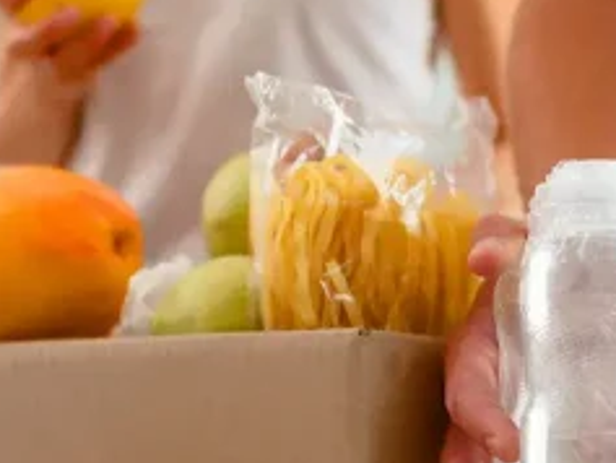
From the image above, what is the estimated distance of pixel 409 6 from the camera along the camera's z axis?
5.83 feet

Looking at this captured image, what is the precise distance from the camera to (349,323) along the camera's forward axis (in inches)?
39.4

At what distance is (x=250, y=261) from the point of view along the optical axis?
1.06m

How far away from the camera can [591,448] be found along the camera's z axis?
0.89 metres

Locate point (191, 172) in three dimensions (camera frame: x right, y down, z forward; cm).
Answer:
(-11, -5, 173)

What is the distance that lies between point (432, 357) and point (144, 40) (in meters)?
0.84

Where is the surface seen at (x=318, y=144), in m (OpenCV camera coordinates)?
(0.01, -0.05, 1.05)

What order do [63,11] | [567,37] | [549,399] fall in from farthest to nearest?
1. [63,11]
2. [567,37]
3. [549,399]

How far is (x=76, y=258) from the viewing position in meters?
1.09

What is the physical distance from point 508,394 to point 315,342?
10 centimetres

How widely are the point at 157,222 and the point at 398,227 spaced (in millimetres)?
747

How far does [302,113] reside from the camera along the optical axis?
106 cm

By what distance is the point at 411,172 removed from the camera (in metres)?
1.04

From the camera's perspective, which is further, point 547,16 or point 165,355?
point 547,16

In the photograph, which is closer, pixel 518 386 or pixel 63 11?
pixel 518 386

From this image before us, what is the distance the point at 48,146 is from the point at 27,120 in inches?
1.2

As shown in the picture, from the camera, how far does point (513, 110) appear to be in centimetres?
132

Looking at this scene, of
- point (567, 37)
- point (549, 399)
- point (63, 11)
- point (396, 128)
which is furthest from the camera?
point (63, 11)

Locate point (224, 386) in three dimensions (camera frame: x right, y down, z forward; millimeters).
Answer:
(-44, 81, 978)

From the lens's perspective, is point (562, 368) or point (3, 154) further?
point (3, 154)

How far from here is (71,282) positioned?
109 centimetres

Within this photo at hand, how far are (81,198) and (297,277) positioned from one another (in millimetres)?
169

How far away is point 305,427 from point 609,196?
0.20 metres
